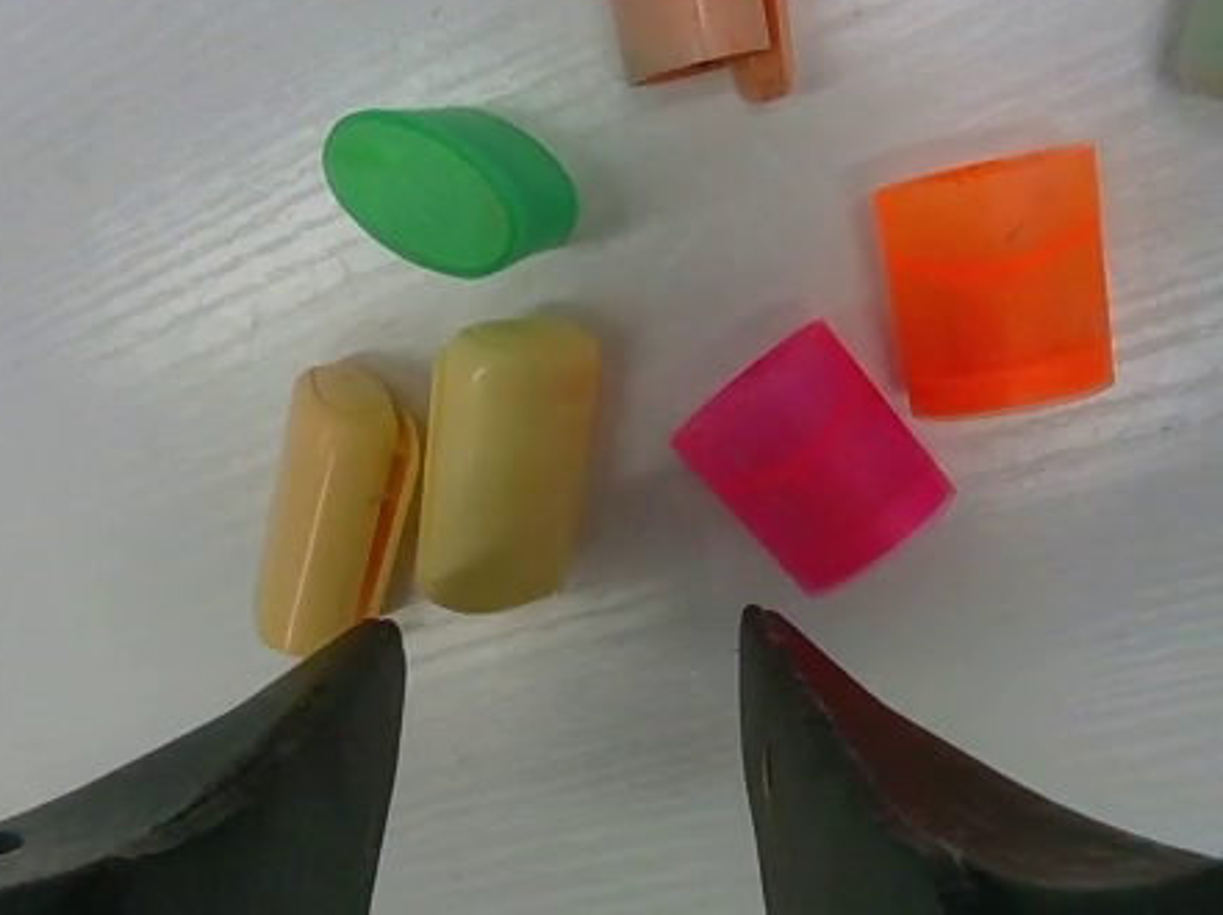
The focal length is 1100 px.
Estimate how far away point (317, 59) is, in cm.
15.4
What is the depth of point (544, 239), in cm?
14.2
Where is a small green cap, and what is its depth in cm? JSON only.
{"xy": [456, 189], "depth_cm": 12.7}
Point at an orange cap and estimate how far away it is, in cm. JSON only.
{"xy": [994, 245], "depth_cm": 13.6}
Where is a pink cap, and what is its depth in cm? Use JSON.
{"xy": [802, 450], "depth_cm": 14.8}
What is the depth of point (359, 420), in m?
0.151
